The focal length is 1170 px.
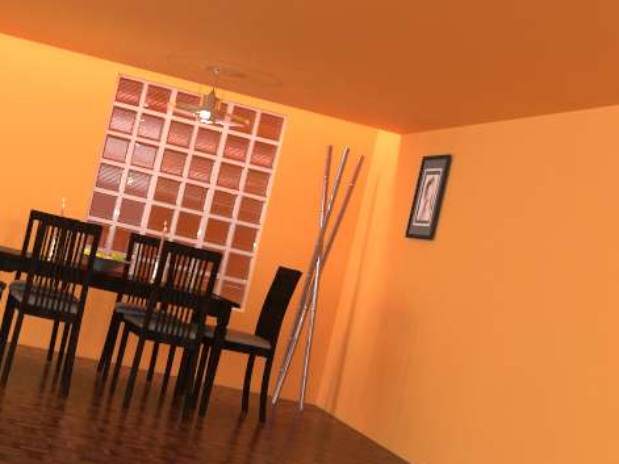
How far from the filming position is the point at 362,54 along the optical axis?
4782mm

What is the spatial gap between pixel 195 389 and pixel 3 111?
2.15 meters

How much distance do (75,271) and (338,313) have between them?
7.52 ft

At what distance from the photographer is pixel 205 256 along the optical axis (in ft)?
17.8

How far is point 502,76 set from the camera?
4648mm

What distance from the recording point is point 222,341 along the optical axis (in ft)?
18.8

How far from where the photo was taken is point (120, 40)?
18.7 ft

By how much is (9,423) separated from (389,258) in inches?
116

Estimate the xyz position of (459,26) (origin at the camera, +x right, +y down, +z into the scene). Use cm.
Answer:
(49, -68, 396)

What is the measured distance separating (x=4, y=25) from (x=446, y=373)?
288 centimetres

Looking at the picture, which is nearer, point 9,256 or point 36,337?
point 9,256

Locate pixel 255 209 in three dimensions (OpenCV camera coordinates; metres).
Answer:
(-0.33, -0.14, 7.21)

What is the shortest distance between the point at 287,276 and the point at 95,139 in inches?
62.7

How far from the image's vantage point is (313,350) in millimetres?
7326

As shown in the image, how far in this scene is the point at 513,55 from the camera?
4.23 metres

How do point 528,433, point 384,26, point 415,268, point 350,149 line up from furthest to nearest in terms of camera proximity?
point 350,149, point 415,268, point 528,433, point 384,26

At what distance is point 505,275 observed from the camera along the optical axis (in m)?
5.31

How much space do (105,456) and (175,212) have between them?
10.1ft

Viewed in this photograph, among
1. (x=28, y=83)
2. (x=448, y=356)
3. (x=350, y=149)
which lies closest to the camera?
(x=448, y=356)

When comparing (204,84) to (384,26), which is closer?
(384,26)

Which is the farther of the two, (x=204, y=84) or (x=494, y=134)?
(x=204, y=84)

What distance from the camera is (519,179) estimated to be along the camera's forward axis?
5.39 metres

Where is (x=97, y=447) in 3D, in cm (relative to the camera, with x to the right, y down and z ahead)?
(-78, 80, 425)
